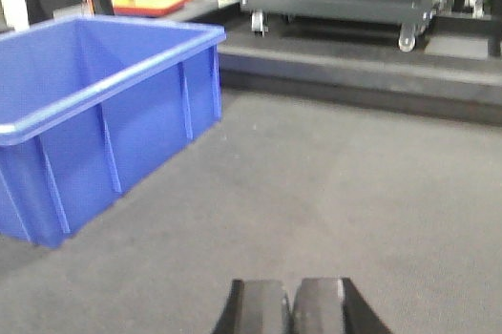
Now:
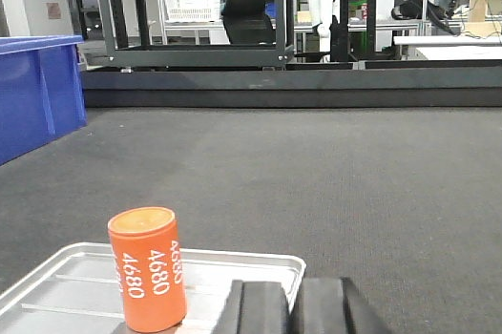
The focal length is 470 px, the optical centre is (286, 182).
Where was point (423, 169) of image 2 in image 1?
out of view
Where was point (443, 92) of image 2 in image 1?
out of view
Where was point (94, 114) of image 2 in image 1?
[228, 99]
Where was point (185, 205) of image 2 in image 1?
hidden
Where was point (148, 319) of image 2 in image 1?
out of view
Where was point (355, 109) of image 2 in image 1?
out of view
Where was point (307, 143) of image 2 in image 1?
[454, 193]
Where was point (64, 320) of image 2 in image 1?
out of view
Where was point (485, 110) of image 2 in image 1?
out of view
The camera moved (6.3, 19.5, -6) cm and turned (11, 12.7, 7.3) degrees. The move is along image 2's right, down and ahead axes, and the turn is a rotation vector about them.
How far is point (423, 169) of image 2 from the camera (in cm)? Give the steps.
Match in image 1: out of view, so can't triangulate
Estimated depth ≈ 63.7 cm
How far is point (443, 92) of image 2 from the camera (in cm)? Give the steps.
Match in image 1: out of view, so can't triangulate
Estimated depth ≈ 95.5 cm
